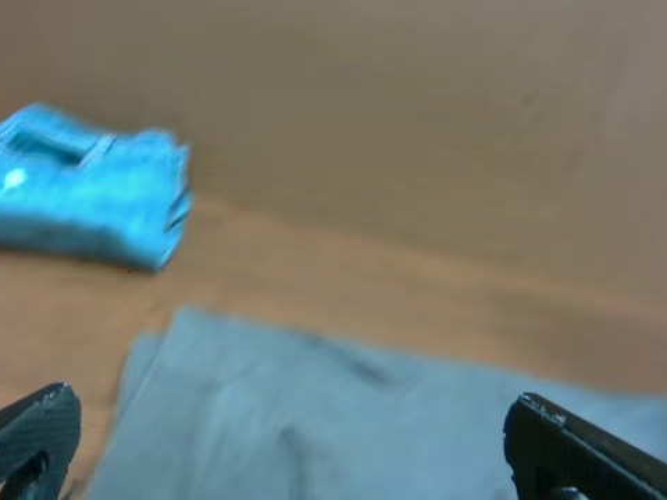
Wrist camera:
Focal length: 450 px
depth of pixel (66, 142) = 46.7 cm.
est. distance pixel (400, 111) to pixel (239, 327) = 33.7 cm.
pixel (66, 70) distance from pixel (174, 50) = 13.4 cm.
pixel (239, 327) depth = 38.3 cm.
